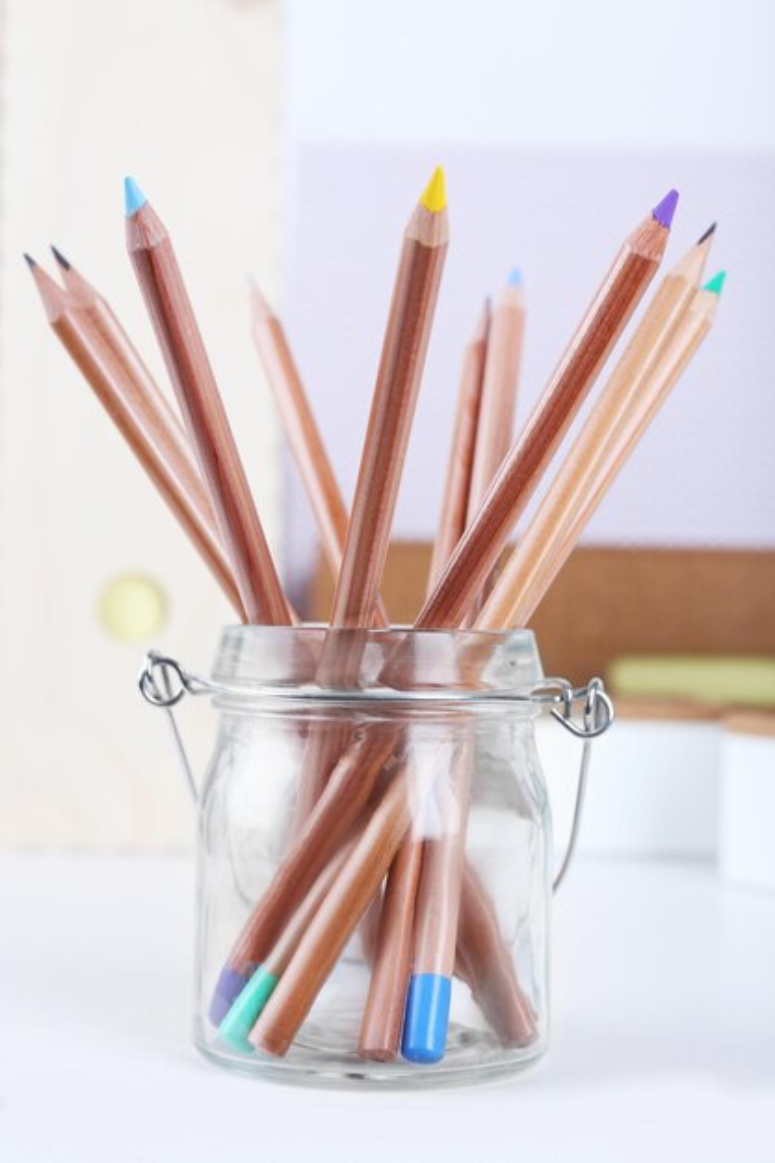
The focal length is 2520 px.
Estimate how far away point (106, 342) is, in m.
0.496
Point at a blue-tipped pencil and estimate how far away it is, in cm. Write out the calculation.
Position in the image: (439, 914)
Endpoints: (420, 1059), (461, 747)
Apparent size = sqrt((461 - 420)^2 + (1059 - 747)^2) = 315 px
Actual size: about 6.0 cm
Depth = focal length * actual size / apparent size = 2520 * 6.0 / 315 = 48.0 cm
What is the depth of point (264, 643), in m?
0.492
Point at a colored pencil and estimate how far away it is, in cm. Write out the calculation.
Position in the image: (530, 459)
Endpoints: (262, 1017), (669, 197)
Apparent size = sqrt((669 - 262)^2 + (1017 - 197)^2) = 915 px
Actual size: about 17.3 cm
Depth = focal length * actual size / apparent size = 2520 * 17.3 / 915 = 47.6 cm
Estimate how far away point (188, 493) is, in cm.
51.8
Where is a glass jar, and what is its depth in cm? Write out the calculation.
Position in the image: (372, 853)
Endpoints: (372, 634), (376, 1084)
Apparent size = sqrt((376 - 372)^2 + (1084 - 634)^2) = 450 px
Actual size: about 8.8 cm
Depth = focal length * actual size / apparent size = 2520 * 8.8 / 450 = 49.3 cm
